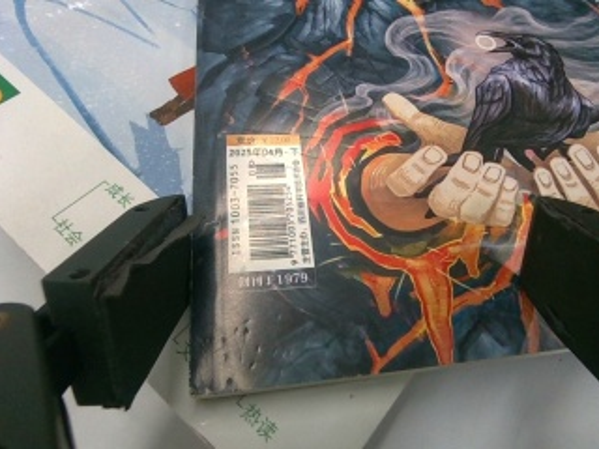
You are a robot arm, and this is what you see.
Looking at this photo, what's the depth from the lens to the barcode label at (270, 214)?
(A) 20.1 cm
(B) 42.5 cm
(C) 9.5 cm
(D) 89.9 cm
C

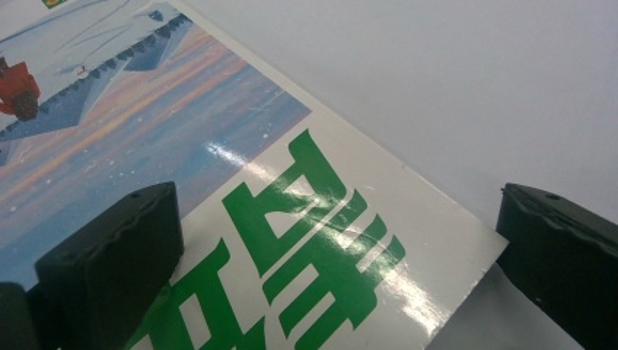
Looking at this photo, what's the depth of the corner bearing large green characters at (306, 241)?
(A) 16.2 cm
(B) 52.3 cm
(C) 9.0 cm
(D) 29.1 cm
C

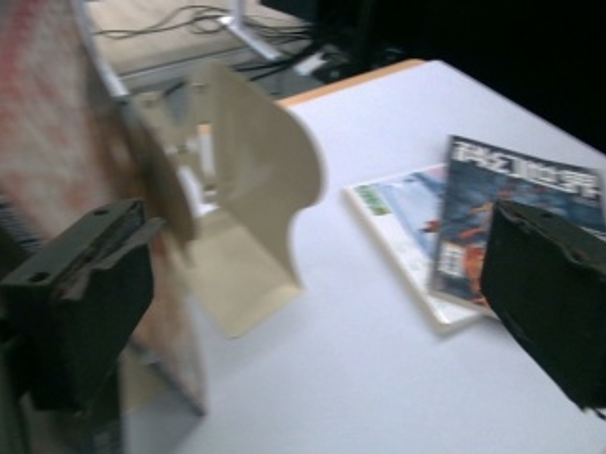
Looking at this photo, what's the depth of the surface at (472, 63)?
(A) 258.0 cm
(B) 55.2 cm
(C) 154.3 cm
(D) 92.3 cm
C

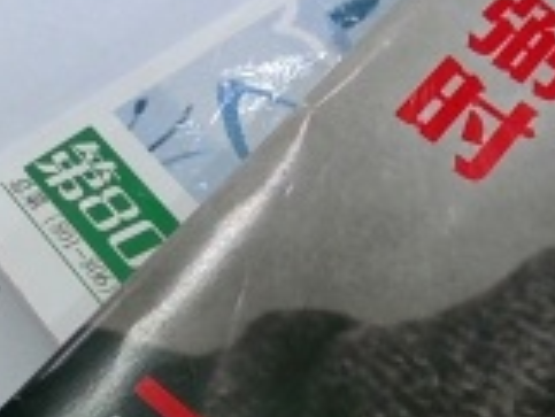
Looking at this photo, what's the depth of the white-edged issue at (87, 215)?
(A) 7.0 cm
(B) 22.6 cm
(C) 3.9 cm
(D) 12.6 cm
D

